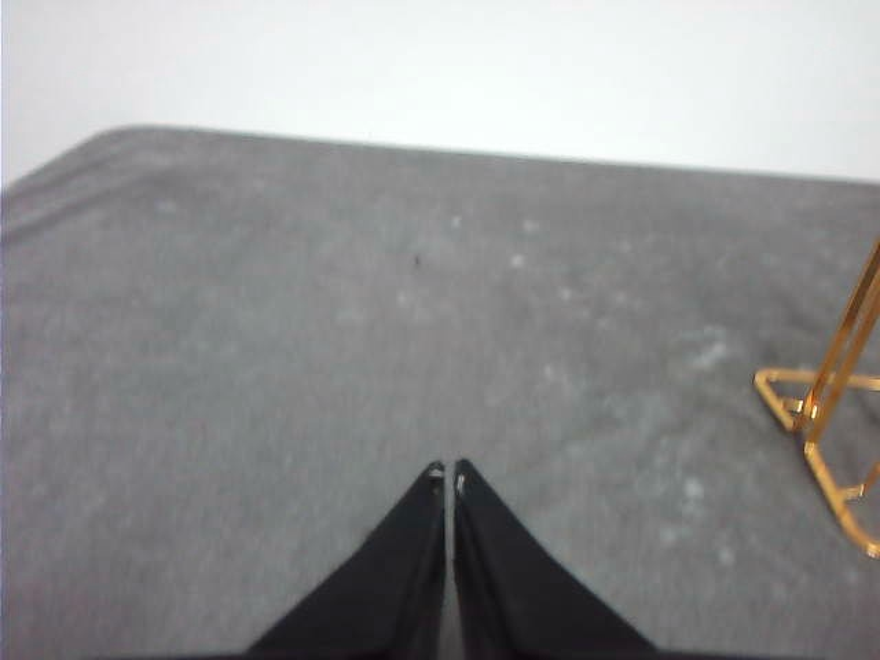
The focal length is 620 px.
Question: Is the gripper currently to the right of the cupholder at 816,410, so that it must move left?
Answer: no

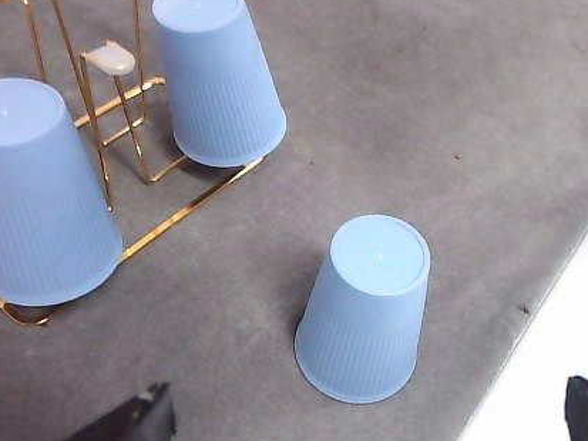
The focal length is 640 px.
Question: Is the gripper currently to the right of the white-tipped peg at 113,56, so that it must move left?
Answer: yes

